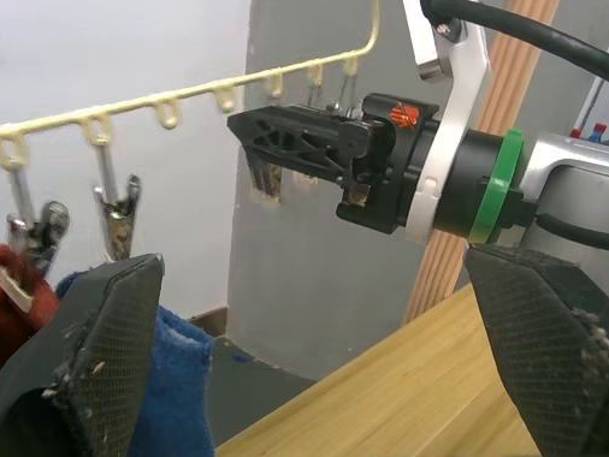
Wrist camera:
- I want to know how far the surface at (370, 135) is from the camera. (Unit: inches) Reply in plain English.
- About 7.4 inches.
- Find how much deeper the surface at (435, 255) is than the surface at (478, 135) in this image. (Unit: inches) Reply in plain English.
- Just about 13.4 inches.
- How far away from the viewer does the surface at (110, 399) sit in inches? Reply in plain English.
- Depth: 2.8 inches.
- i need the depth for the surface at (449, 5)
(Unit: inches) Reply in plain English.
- Looks like 6.4 inches.
